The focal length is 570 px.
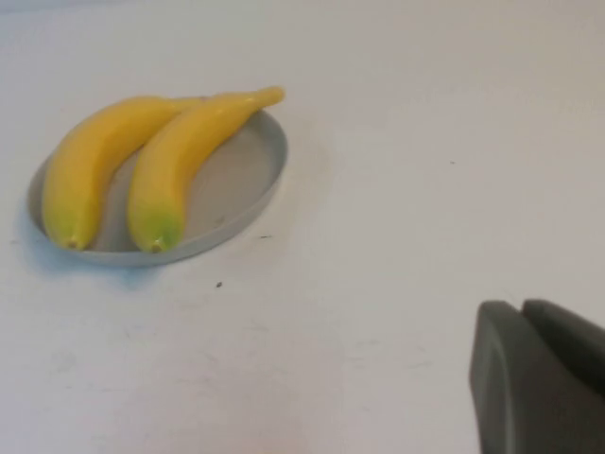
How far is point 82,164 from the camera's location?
392 mm

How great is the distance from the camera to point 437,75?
0.523 meters

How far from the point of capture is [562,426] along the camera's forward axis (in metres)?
0.072

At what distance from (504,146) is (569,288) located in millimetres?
144

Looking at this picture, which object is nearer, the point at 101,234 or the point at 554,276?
the point at 554,276

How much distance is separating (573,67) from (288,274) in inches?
13.29

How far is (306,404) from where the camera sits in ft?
0.947

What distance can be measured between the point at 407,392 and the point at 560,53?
39.1 centimetres

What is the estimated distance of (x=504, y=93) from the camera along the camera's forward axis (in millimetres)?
489

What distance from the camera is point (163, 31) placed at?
0.655m

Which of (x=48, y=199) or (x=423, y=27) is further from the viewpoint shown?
(x=423, y=27)

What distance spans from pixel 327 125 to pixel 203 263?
0.178m

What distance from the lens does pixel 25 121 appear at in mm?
531

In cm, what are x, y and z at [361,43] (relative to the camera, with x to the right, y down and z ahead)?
(6.2, -20.0, 58.6)

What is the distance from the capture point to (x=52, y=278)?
0.376 metres

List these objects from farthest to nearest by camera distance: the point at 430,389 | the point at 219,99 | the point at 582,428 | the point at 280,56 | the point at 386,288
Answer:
the point at 280,56, the point at 219,99, the point at 386,288, the point at 430,389, the point at 582,428

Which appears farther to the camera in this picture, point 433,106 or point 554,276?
point 433,106

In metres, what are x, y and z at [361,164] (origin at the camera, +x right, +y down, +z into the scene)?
(0.046, -0.057, 0.437)

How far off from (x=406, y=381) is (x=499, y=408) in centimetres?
20.0

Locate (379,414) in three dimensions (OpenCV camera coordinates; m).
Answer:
(0.038, 0.086, 0.281)

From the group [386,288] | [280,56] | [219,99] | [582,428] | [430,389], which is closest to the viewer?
[582,428]

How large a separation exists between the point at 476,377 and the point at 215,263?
0.878 feet

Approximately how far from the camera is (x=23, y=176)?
1.535ft
